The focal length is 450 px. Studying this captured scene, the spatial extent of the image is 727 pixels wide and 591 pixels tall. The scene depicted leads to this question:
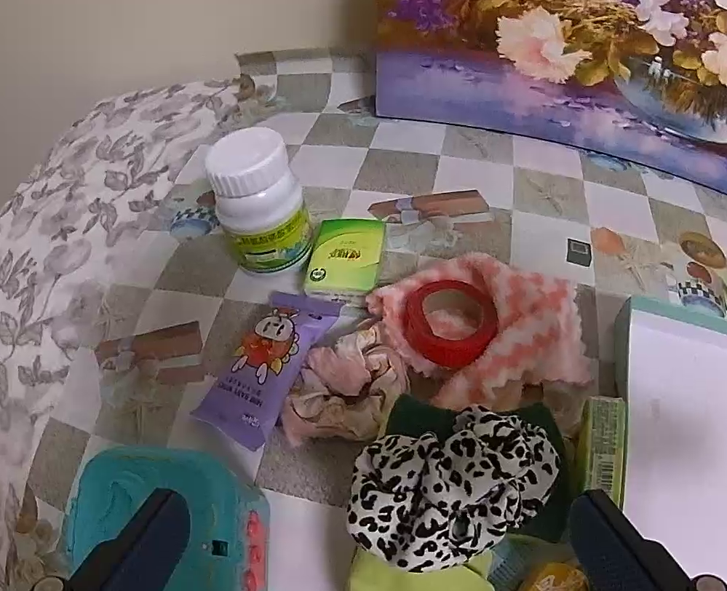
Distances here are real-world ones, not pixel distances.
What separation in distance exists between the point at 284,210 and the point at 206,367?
11.8cm

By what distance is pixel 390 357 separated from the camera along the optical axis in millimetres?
253

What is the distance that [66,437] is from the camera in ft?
0.873

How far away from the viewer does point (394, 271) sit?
32.4 cm

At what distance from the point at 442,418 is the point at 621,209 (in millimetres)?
282

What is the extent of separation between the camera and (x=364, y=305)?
306 mm

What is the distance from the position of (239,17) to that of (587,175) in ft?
1.489

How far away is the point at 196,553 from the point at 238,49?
22.75 inches

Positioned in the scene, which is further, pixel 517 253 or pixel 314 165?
pixel 314 165

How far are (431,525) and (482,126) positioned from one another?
0.384 m

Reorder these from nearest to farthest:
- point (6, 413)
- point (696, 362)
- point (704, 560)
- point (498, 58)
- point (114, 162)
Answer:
1. point (704, 560)
2. point (696, 362)
3. point (6, 413)
4. point (498, 58)
5. point (114, 162)

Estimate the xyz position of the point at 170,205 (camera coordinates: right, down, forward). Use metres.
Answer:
(-0.183, -0.091, 0.395)

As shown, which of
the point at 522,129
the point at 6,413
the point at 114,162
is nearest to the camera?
the point at 6,413

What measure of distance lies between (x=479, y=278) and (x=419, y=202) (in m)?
0.113

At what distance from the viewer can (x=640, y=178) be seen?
1.225 feet

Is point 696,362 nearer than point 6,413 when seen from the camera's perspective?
Yes

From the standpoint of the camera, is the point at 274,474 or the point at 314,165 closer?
the point at 274,474

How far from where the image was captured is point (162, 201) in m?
0.401

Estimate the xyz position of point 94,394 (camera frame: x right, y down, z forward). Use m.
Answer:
(-0.203, 0.067, 0.285)

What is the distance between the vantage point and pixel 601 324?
284mm

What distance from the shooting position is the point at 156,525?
8.3 cm

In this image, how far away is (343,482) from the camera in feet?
0.786

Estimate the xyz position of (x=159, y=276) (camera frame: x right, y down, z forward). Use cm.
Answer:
(-16.9, -2.0, 34.3)
